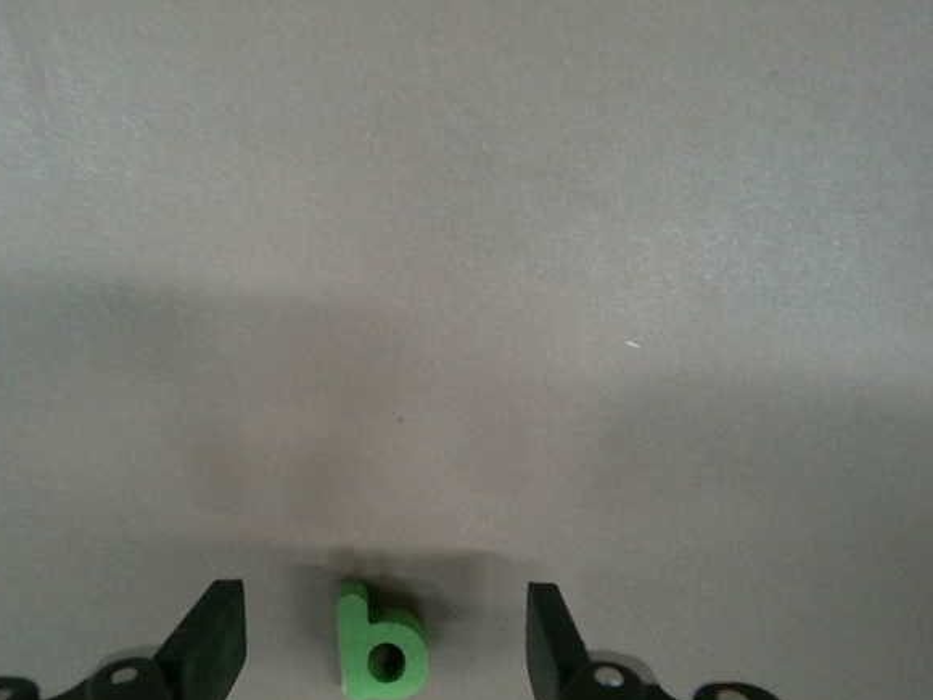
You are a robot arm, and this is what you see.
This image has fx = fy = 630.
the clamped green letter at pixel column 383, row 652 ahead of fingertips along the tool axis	9 millimetres
